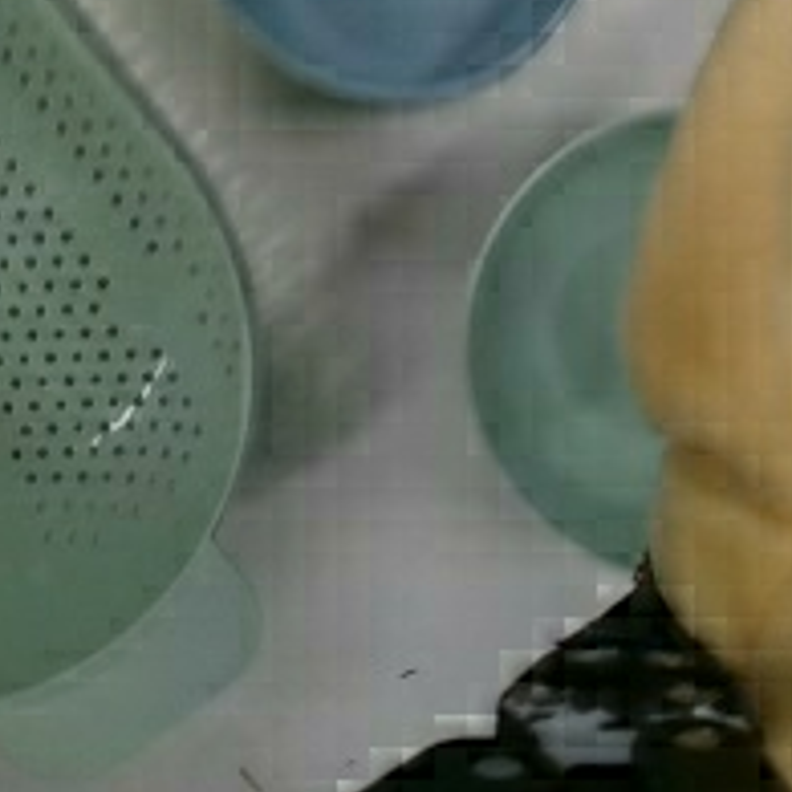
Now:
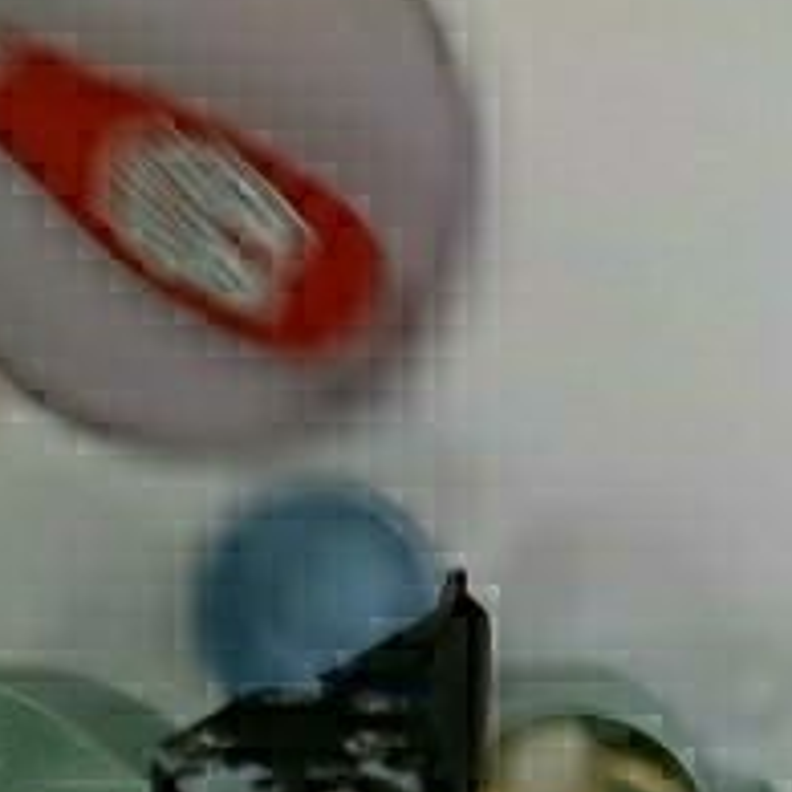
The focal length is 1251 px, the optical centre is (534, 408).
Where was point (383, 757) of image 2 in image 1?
on the gripper
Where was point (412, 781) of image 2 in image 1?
on the gripper
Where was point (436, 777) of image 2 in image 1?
on the gripper
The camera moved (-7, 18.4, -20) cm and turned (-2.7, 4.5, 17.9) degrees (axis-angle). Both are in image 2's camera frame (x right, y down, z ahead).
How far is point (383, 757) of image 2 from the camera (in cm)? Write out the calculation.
In image 1: it moves with the camera, so can't triangulate
Estimated depth ~ 11.1 cm
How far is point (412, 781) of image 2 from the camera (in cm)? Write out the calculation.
In image 1: it moves with the camera, so can't triangulate
Estimated depth ~ 10.9 cm
